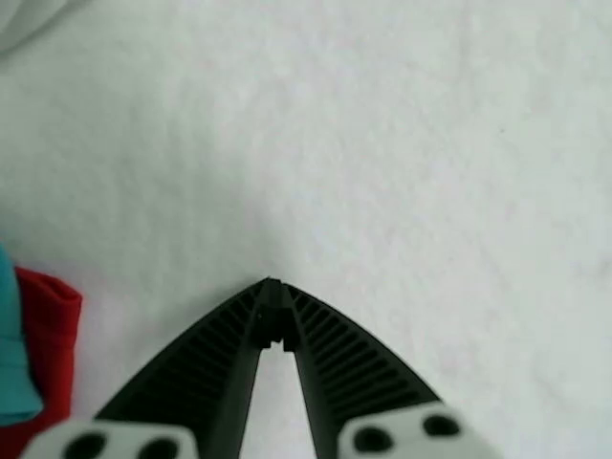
Judging by eye, the spot at (308, 186) is 0.147 metres from the camera.
As the crow flies, the spot at (177, 39) to the spot at (374, 36) is 0.063 metres.
The spot at (302, 234) lies at roughly 0.150 metres from the camera.
distance from the spot at (302, 234) to the spot at (293, 205) is roughly 0.011 metres
Measured from the camera, the spot at (177, 39) is 0.138 metres away.
Along the camera's viewing axis, the spot at (293, 205) is 0.148 metres out.
Measured in 3D, the distance from the spot at (423, 33) to the spot at (308, 186) is 0.061 metres.
